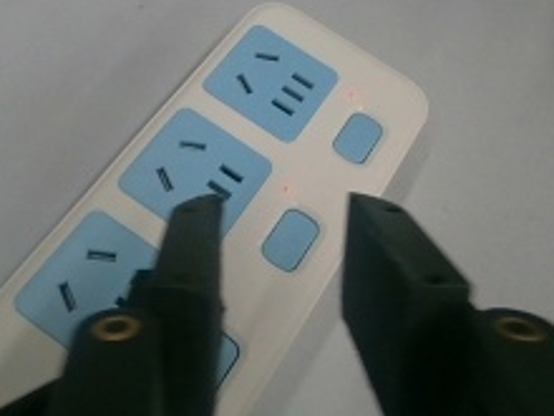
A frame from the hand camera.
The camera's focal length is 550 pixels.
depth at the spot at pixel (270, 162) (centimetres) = 16.3
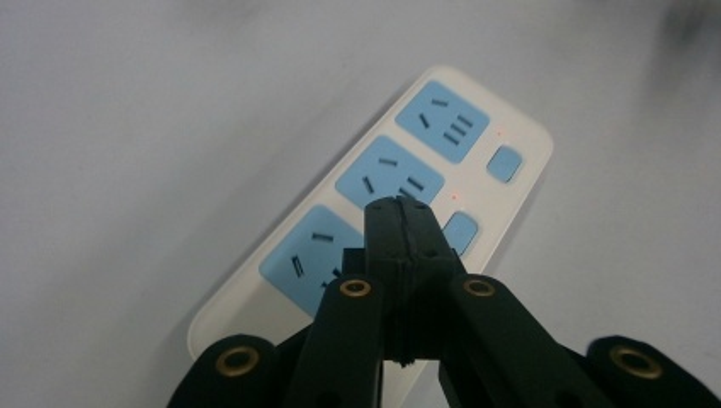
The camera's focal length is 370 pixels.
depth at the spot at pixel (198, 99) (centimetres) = 18.5
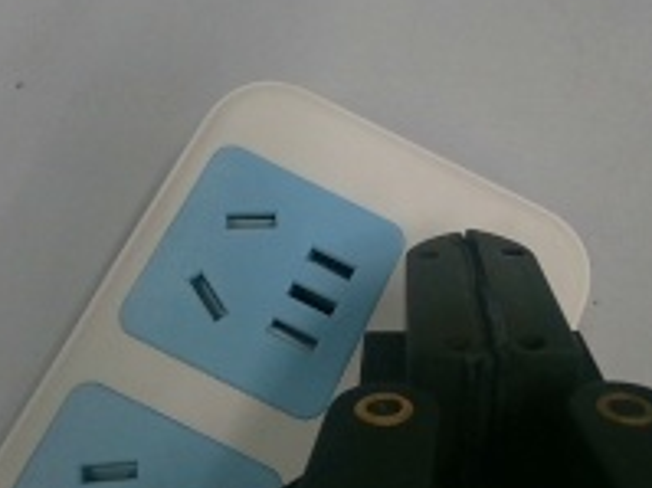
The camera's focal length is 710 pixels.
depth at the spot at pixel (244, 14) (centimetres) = 15.5
